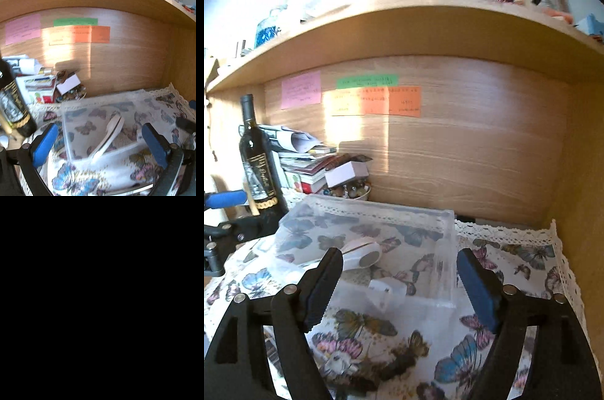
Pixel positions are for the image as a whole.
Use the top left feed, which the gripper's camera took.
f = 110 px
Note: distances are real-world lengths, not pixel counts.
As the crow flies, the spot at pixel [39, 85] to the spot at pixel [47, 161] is 0.191m.
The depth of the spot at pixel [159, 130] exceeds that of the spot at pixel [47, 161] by 0.082m.
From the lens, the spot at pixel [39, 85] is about 0.244m away.
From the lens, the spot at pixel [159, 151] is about 0.066m away.
